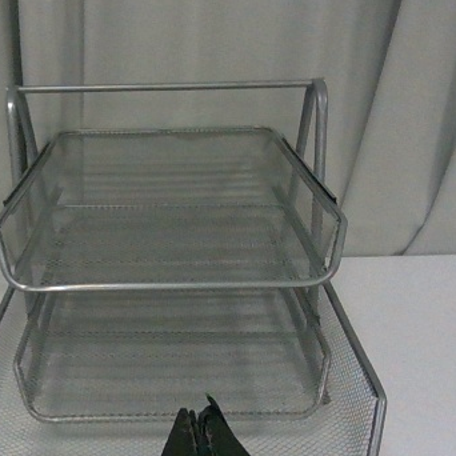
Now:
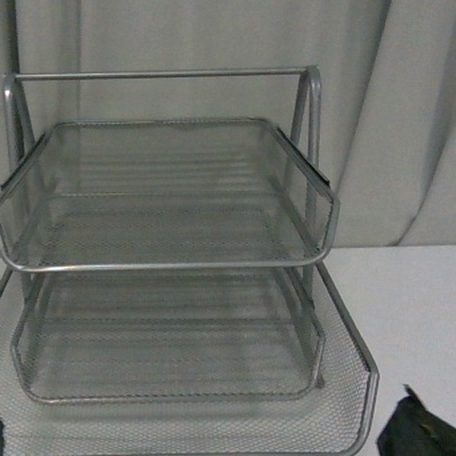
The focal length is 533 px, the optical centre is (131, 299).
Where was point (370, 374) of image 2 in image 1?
[377, 399]
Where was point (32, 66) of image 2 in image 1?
[35, 72]
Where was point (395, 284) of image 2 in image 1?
[401, 295]
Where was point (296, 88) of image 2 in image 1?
[302, 100]
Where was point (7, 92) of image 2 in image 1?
[10, 104]
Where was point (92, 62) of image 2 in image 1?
[96, 69]
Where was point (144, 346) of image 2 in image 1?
[148, 359]
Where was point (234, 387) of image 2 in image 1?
[238, 402]
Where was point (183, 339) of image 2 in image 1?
[187, 352]
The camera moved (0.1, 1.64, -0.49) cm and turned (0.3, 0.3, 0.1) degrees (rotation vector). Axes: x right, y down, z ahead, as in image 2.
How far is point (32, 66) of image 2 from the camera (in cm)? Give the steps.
Match in image 1: (35, 72)
Lens distortion: small
Without the rotation = (35, 72) rotated by (-0.3, -0.3, -0.1) degrees = (32, 75)
Parallax in y = 75 − 66 = 9 px, too small to triangulate
Depth ≈ 60.6 cm
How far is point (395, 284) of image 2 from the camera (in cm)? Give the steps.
Match in image 1: (401, 295)
Lens distortion: small
Without the rotation = (401, 295) rotated by (-0.3, -0.3, -0.1) degrees = (397, 297)
Parallax in y = 297 − 284 = 13 px
Pixels from centre = 297 − 299 = -2 px
Depth = (focal length × move down − pixels from centre × move ahead) / parallax = (533 × 1.64 − (-2) × (-0.49)) / 13 = (874.12 − 0.98) / 13 = 873.14 / 13 = 67.2 cm
